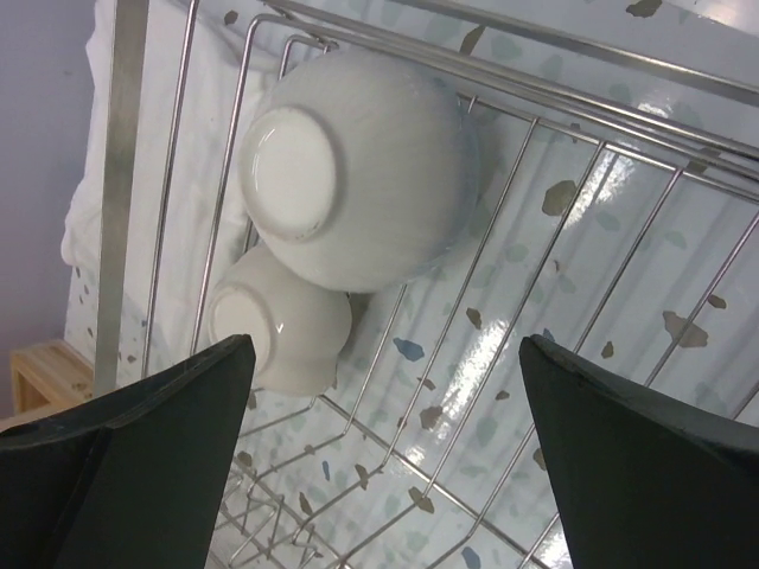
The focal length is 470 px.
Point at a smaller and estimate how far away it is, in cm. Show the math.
Position in the image: (285, 332)
Opposite edges: (215, 289), (337, 362)
Size in pixels = √((337 − 215)² + (362 − 289)²) = 142 px
Real size ≈ 8.1 cm
Depth = focal length × real size ÷ size in pixels = 470 × 8.1 ÷ 142 = 26.8 cm
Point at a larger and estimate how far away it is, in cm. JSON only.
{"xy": [356, 166], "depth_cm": 17.8}
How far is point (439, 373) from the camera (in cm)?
27.6
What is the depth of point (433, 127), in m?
0.188
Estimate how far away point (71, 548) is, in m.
0.070
